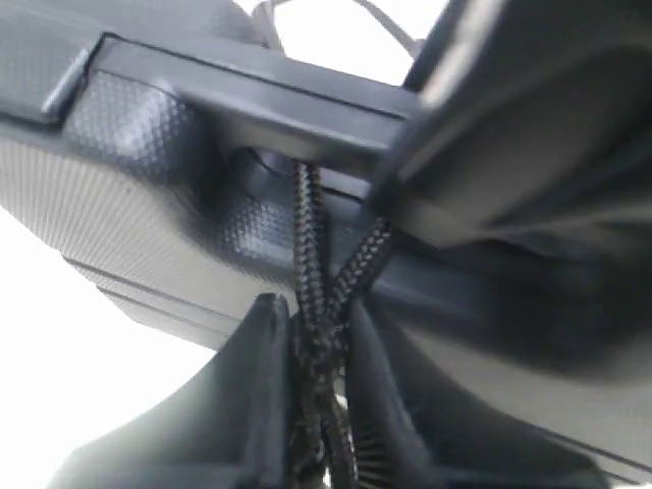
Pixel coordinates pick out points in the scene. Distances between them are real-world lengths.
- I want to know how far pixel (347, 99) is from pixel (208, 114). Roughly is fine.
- 3 cm
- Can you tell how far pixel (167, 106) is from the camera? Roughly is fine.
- 11 cm from the camera.
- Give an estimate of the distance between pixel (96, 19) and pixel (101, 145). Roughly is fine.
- Around 3 cm, point to point.
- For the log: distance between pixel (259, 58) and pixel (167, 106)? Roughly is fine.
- About 2 cm.
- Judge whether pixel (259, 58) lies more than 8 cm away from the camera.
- Yes.
